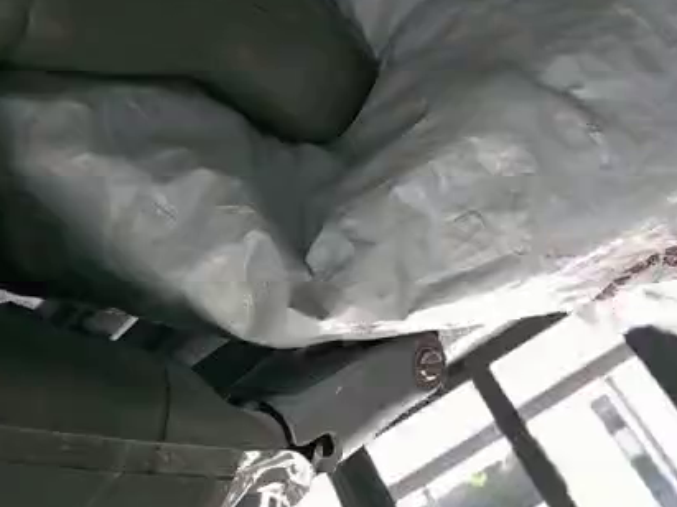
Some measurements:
Prompt: Estimate depth: pixel x=491, y=506.
(1) 7.7 feet
(2) 26.9 feet
(3) 14.4 feet
Response: (1)

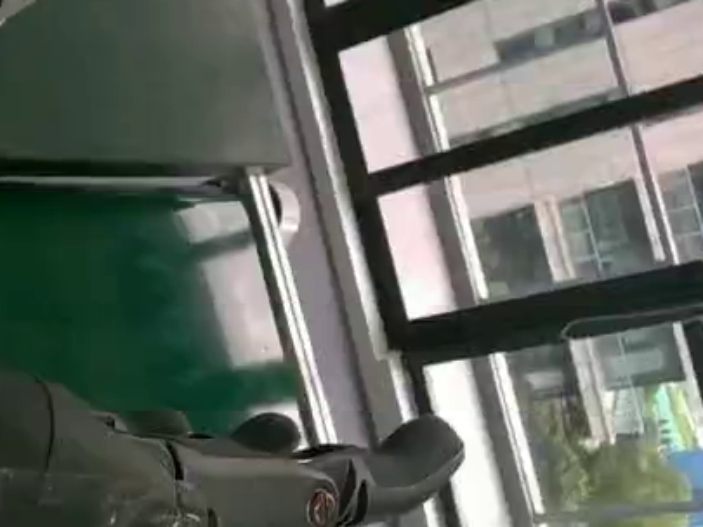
Prompt: Estimate depth: pixel x=490, y=201.
(1) 5.0 feet
(2) 8.3 feet
(3) 13.8 feet
Response: (2)

